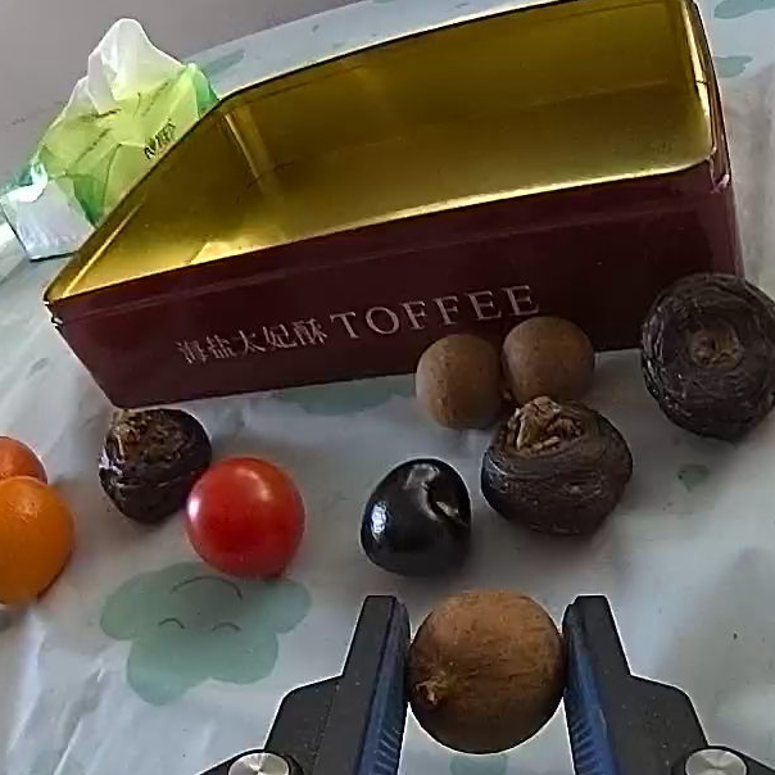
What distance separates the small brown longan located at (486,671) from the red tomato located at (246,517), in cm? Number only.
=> 9.8
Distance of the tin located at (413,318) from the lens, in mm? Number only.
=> 223
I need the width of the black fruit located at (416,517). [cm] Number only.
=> 2.5
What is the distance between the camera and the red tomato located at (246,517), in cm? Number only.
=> 18.4
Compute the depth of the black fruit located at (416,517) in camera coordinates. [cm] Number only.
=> 17.0
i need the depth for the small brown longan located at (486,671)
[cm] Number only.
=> 10.6
